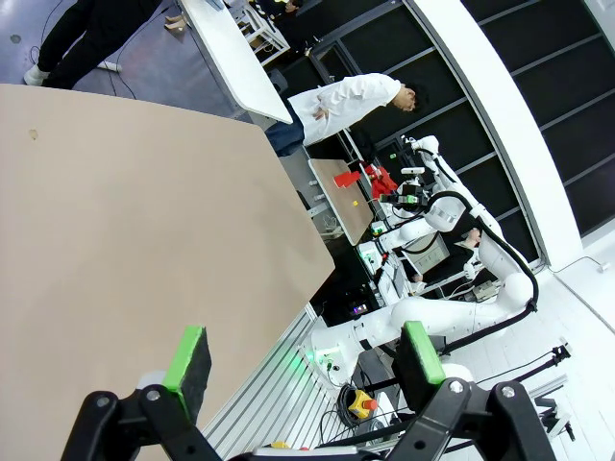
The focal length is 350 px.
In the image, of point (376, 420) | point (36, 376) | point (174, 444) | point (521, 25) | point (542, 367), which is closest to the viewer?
point (174, 444)

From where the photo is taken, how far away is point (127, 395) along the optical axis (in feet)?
1.18

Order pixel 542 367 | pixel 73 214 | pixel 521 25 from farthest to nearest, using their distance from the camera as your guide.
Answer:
pixel 521 25, pixel 542 367, pixel 73 214

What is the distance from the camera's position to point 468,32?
3.44m

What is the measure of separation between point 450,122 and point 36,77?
4.20 metres

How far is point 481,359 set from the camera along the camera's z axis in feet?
10.43

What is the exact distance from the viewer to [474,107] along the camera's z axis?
3.76m

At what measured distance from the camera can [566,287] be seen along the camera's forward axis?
327.7cm

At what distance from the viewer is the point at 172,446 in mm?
78

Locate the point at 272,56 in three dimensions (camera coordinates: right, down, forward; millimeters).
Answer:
(-411, -2179, 3820)

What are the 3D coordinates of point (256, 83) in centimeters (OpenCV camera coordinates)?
(-23.7, -72.4, 152.7)

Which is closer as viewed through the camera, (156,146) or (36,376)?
(36,376)

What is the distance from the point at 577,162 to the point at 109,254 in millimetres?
4935

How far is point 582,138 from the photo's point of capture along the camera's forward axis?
3360 mm

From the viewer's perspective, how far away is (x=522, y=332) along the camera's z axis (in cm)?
314.6

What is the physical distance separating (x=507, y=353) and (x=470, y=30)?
375.8cm

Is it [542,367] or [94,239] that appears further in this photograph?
[542,367]

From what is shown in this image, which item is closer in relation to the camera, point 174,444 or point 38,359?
point 174,444

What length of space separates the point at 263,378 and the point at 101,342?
529 mm

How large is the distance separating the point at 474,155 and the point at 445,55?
1.31 metres

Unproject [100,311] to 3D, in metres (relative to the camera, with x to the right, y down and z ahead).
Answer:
(-0.264, 0.096, 0.386)

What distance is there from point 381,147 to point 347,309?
97.59 inches

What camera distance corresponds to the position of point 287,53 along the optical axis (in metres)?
4.31
